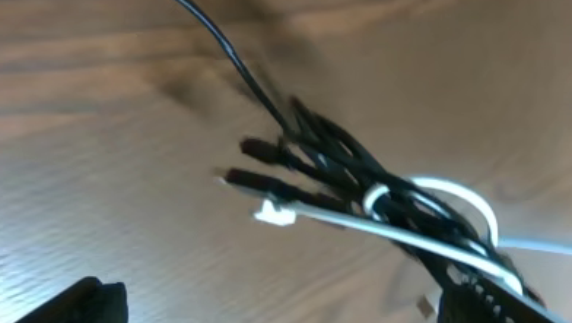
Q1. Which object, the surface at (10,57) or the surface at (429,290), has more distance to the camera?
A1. the surface at (429,290)

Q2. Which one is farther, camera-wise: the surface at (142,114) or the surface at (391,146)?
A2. the surface at (391,146)

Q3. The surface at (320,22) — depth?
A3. 29.9 cm

